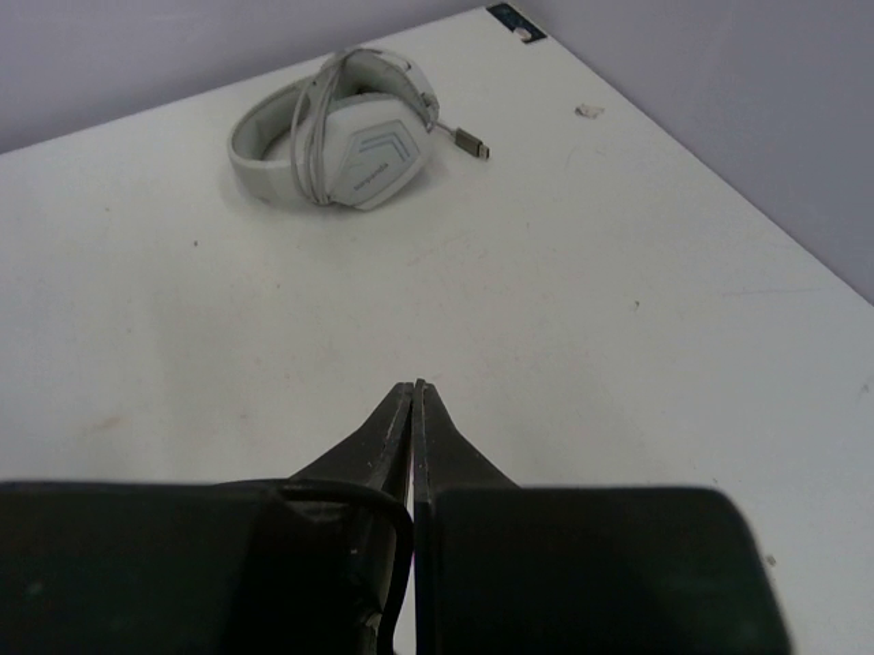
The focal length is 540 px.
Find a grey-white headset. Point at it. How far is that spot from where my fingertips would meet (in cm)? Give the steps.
Where the fingertips would meet: at (414, 395), depth: about 14.9 cm
Grey-white headset: at (359, 119), depth: about 45.5 cm
Forward = object depth - fingertip depth = 45.5 - 14.9 = 30.6 cm
Right of the fingertips: about -6.0 cm
Down from the fingertips: about -20.1 cm
Straight-line distance = sqrt(forward^2 + right^2 + down^2) = sqrt(30.6^2 + (-6.0)^2 + (-20.1)^2) = 37.1 cm
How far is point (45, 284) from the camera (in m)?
0.49
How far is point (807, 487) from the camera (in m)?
0.36
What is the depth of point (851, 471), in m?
0.36
